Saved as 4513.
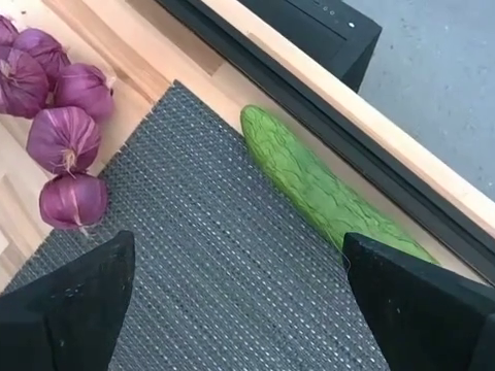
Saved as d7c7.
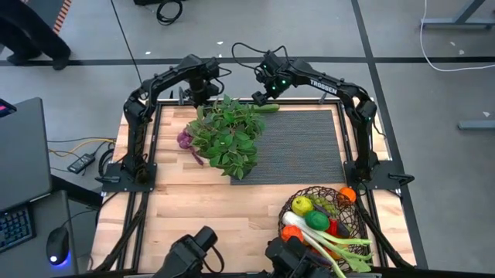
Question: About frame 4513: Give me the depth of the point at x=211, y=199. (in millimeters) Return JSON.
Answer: {"result_mm": 273}

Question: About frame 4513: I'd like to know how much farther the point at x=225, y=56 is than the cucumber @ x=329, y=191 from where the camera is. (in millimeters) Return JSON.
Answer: {"result_mm": 53}

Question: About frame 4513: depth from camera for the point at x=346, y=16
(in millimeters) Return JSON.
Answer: {"result_mm": 626}

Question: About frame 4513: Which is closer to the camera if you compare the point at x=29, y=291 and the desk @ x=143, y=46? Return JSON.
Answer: {"result": "point at x=29, y=291"}

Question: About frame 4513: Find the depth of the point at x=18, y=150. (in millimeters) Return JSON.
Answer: {"result_mm": 307}

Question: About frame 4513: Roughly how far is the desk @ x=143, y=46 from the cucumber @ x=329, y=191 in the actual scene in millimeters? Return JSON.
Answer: {"result_mm": 211}

